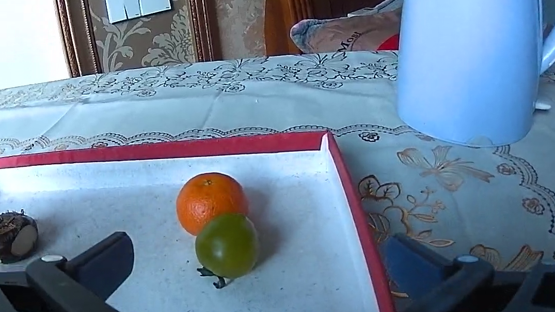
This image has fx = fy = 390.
[request] Comparing closeness to the camera, which of these claims is a mistake: the green tomato at (226, 242) is nearer or the kettle is nearer?
[reply] The kettle is nearer.
[request] If the kettle must end up exactly halfway across the photo, which way does it travel, left or right?
[reply] Left.
[request] If you rotated the image a full 360 degrees, which side of the orange at (209, 196) would the kettle be on, right or left?
[reply] Right.
[request] Rejecting the object shown higher in the frame, which of the green tomato at (226, 242) or the kettle would be chosen?
[reply] The green tomato.
